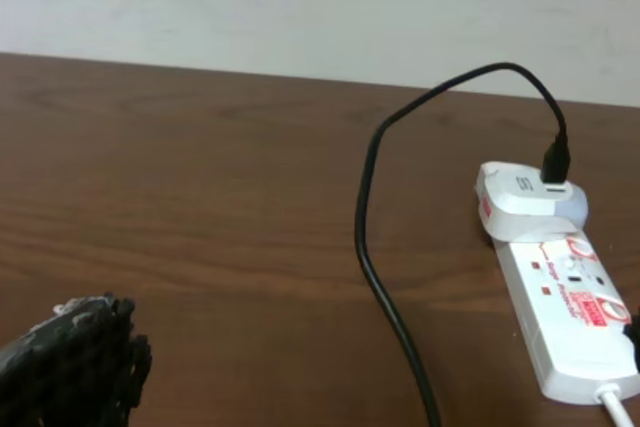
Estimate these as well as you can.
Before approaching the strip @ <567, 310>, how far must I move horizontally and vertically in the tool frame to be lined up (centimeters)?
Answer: Right by 10.9 centimeters and down by 13.0 centimeters
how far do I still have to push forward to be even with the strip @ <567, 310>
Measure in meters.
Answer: 0.158 meters
